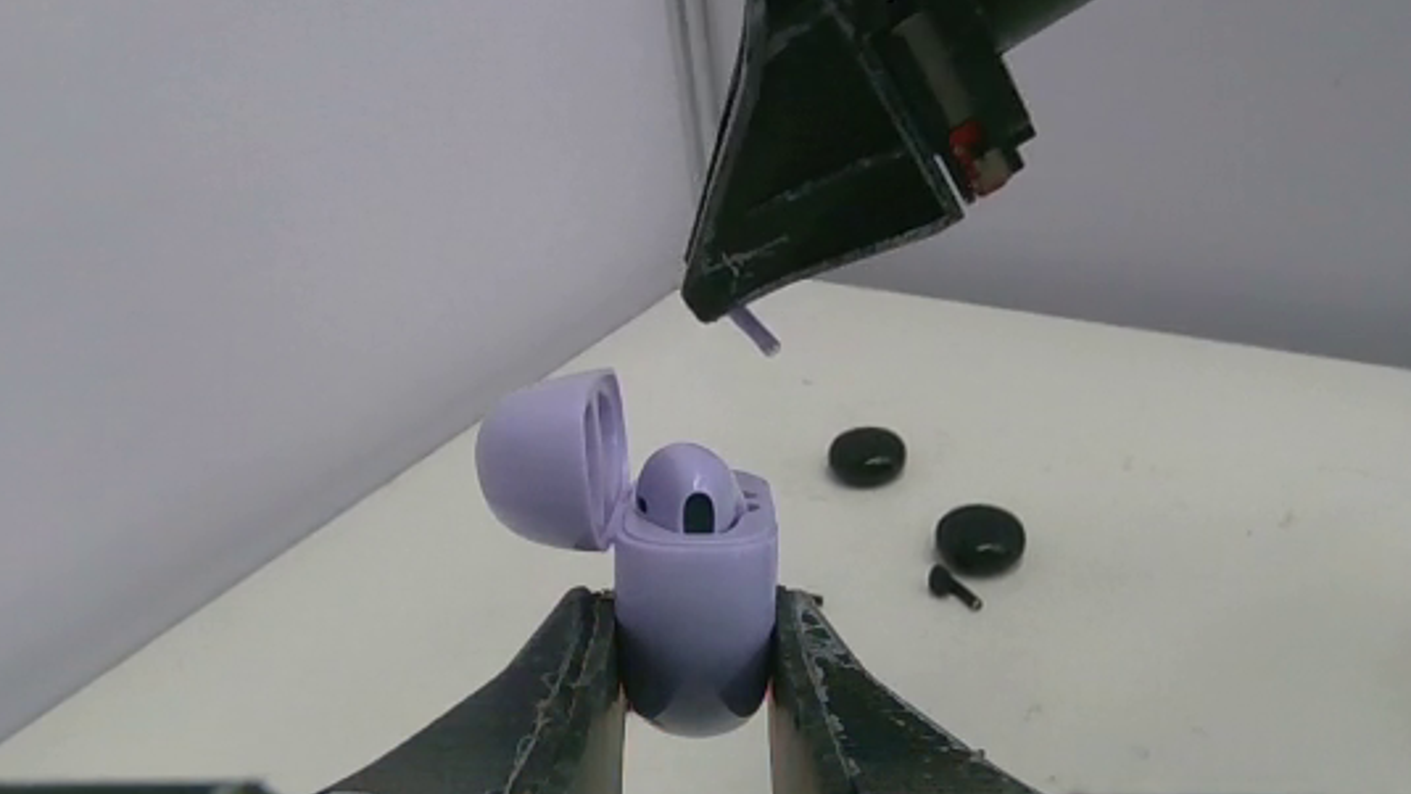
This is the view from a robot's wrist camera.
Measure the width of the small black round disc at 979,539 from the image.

4.6 centimetres

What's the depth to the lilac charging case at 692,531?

12.5 centimetres

